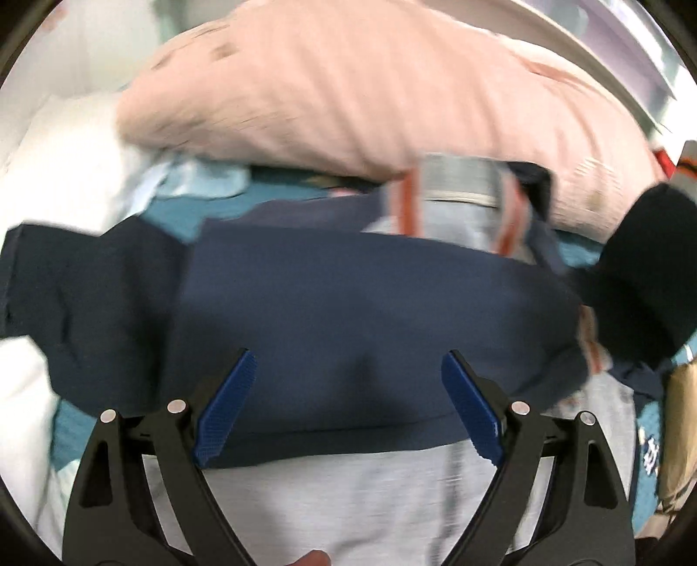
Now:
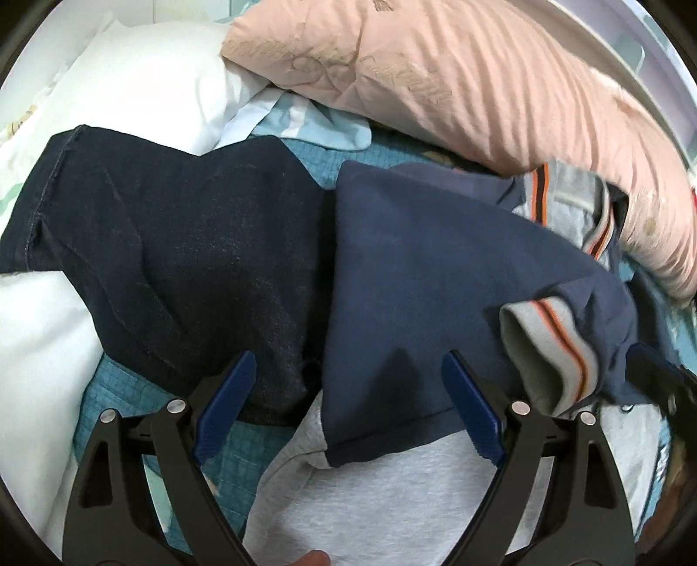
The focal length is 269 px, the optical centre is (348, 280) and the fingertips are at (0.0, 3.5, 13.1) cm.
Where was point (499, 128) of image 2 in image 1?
[358, 138]
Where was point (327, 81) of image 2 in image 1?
[195, 139]
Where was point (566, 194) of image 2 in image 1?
[443, 191]
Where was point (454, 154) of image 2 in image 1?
[331, 174]
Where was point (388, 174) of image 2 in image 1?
[233, 224]
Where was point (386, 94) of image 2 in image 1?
[240, 139]
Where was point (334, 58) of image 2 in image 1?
[193, 118]
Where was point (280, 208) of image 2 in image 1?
[143, 273]
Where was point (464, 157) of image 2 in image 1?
[340, 175]
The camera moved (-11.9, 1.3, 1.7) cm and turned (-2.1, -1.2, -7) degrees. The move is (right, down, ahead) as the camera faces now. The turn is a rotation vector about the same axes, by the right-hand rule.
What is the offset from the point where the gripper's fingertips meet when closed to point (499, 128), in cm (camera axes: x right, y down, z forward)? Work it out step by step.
Same point in image 1: (358, 138)
Lens distortion: too large to triangulate
Depth ≈ 20.3 cm
Right of the camera ≈ 14.9 cm
Down from the camera ≈ -15.1 cm
Offset = (right, down, depth) - fingertips = (14.9, -15.1, 20.3) - (0.0, 3.5, 13.1) = (14.9, -18.6, 7.2) cm
Would the fingertips close on that exact spot? no
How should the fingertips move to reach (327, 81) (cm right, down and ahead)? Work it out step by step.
Same point in image 1: (195, 139)
Lens distortion: too large to triangulate
Depth ≈ 21.1 cm
Right of the camera ≈ -2.1 cm
Down from the camera ≈ -19.6 cm
Offset = (right, down, depth) - fingertips = (-2.1, -19.6, 21.1) - (0.0, 3.5, 13.1) = (-2.1, -23.1, 8.0) cm
Would the fingertips close on that exact spot? no
